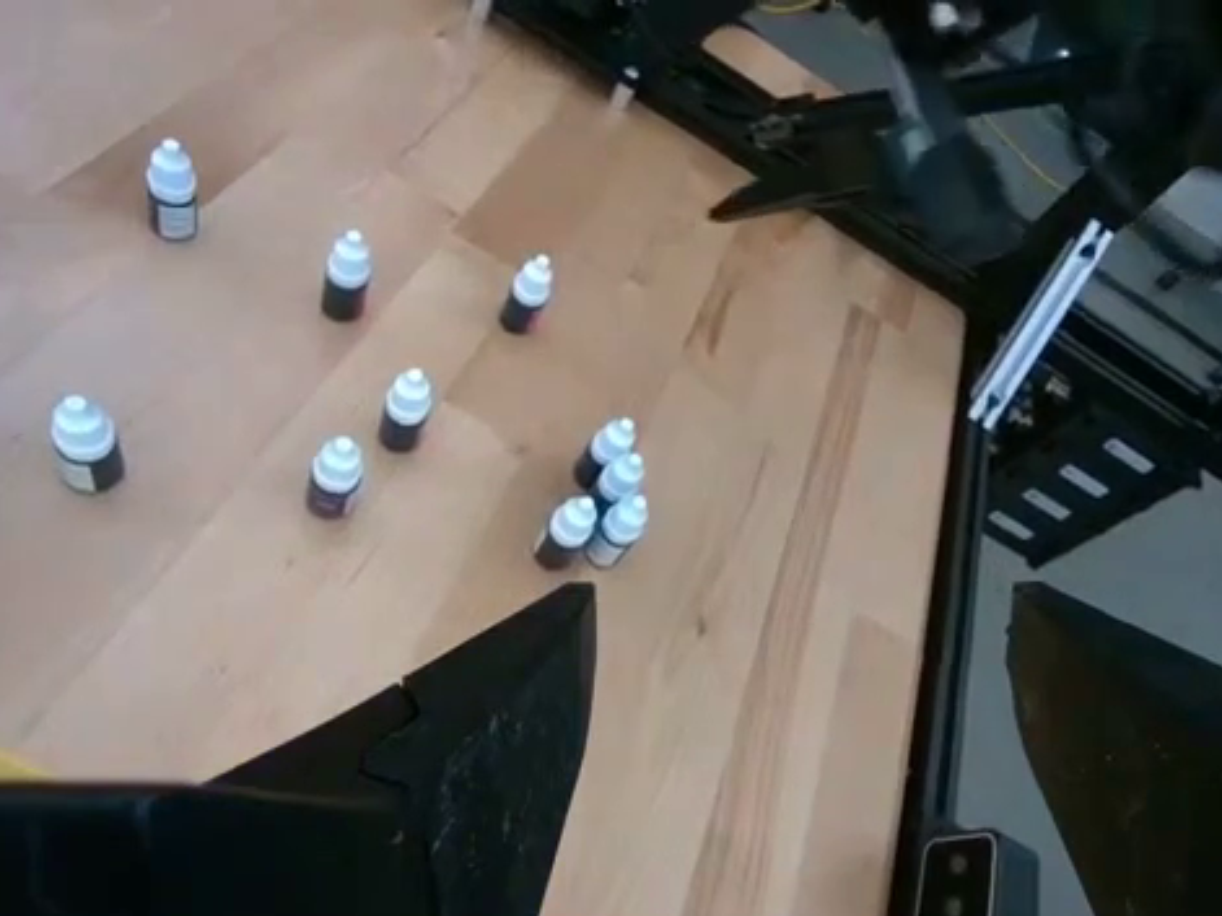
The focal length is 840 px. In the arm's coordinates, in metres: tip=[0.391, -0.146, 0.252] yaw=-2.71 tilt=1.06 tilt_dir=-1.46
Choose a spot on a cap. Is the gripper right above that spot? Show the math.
Cap: at (81, 426)
Going straight down, the gripper lands at: (372, 905)
Gap right in the image ≈ -0.135 m
Gap up in the image ≈ 0.132 m
Image right, in the arm's axes = (cos(yaw), sin(yaw)) = (cos(-2.71), sin(-2.71)) = (-0.908, -0.418)
Image up, in the arm's axes = (-sin(yaw), cos(yaw)) = (0.418, -0.908)
Move = gap right × image right + gap up × image up = -0.135 × (-0.908, -0.418) + 0.132 × (0.418, -0.908) = (0.178, -0.063) m
Target = tip + move = (0.391, -0.146) + (0.178, -0.063) = (0.569, -0.209) m
Length of the move = √(0.178² + (-0.063)²) = 0.189 m
Lined up (within 0.02 m)? 0.189 ≥ 0.02, so no
